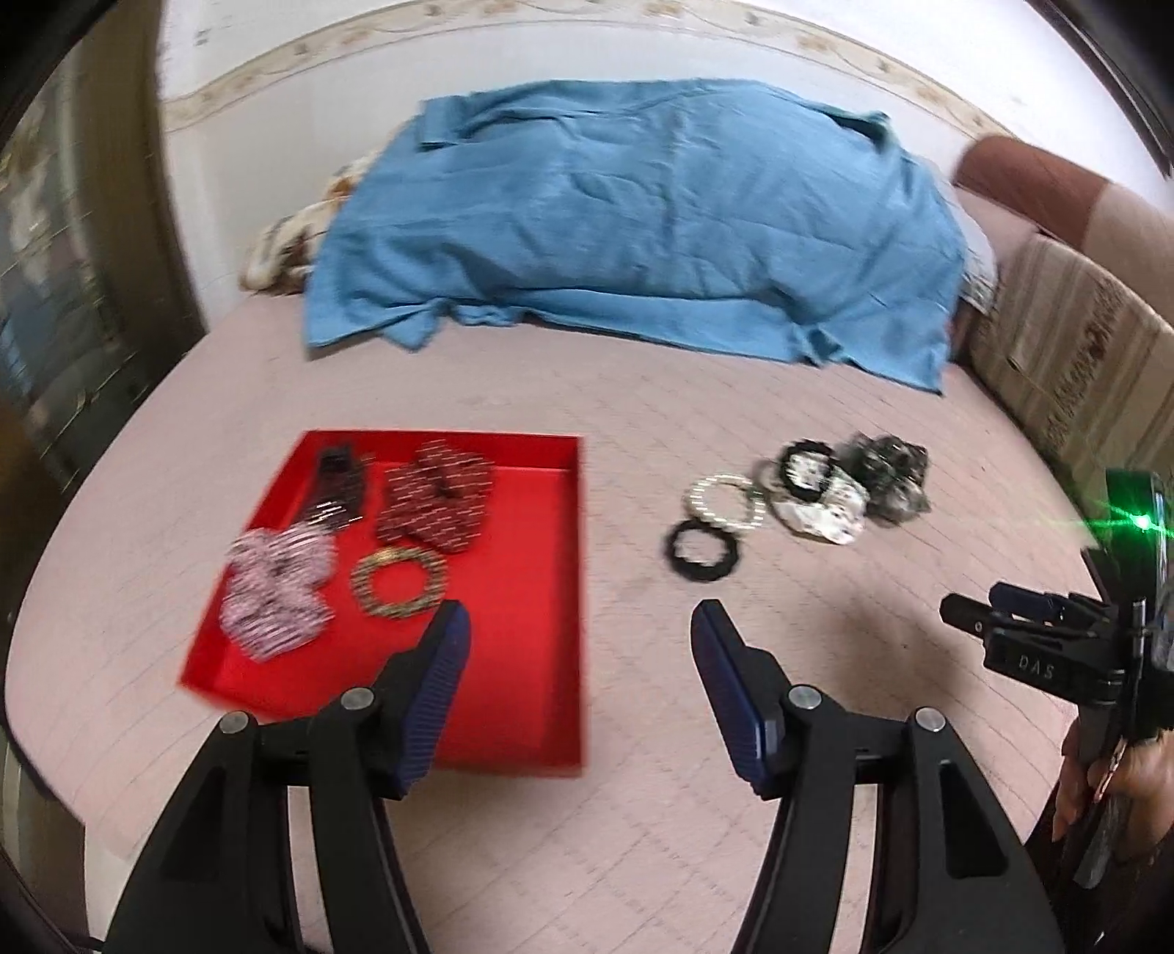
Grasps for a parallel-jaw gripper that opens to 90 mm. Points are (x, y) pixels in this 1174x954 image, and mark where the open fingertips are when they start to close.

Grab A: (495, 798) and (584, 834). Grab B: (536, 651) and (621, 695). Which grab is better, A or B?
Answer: B

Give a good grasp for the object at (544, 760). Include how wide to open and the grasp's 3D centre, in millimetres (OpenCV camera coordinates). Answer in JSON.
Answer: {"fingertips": [[550, 653], [610, 680]], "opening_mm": 37, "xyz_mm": [-2, 97, 238]}

